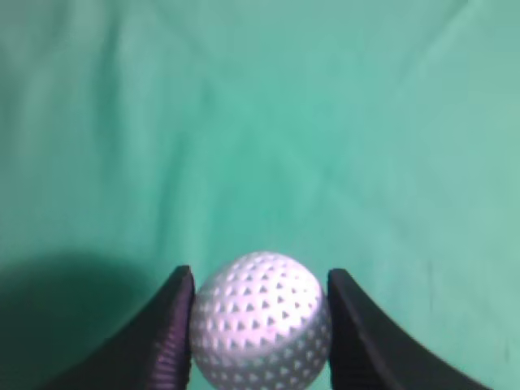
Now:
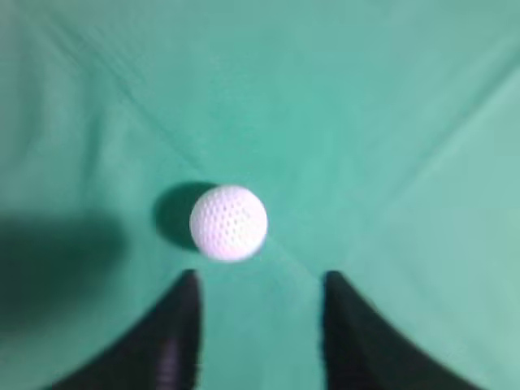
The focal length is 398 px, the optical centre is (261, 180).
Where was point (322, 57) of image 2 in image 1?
out of view
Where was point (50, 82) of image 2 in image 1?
out of view
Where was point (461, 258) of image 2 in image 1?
[454, 128]
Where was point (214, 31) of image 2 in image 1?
out of view
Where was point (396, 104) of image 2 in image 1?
out of view
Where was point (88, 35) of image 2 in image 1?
out of view
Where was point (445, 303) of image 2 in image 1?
[441, 170]
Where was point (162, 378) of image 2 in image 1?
on the gripper
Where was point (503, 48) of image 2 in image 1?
out of view
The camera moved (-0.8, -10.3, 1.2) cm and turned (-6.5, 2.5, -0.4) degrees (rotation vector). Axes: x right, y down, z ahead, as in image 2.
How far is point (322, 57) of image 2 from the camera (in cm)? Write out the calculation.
Same point in image 1: out of view, so can't triangulate
Estimated depth ~ 22.9 cm
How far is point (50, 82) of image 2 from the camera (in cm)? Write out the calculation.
Same point in image 1: out of view, so can't triangulate
Estimated depth ~ 22.4 cm
